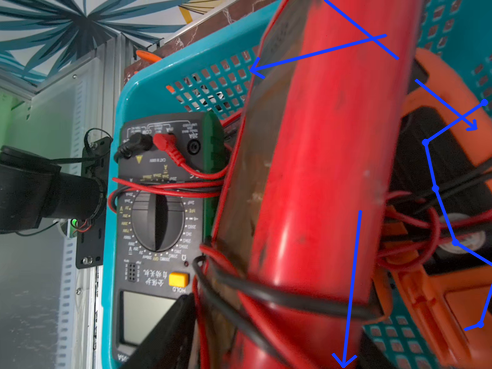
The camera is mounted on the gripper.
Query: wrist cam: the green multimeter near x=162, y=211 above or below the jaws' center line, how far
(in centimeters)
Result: up by 1 centimetre
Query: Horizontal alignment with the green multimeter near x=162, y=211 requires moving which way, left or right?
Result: left
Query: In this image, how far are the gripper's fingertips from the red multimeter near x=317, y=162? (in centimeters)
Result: 7 centimetres
